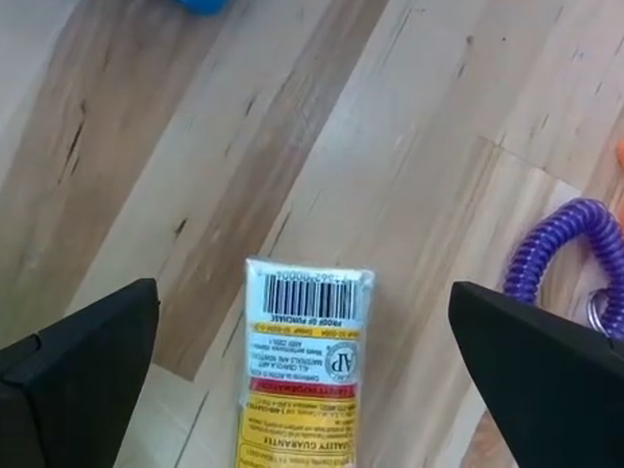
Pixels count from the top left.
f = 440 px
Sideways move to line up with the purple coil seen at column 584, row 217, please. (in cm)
Should be 9.2 cm to the right.

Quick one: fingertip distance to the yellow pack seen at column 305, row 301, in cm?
1.0 cm from the fingertips.

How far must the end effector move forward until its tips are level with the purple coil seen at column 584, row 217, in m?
Still 0.034 m.

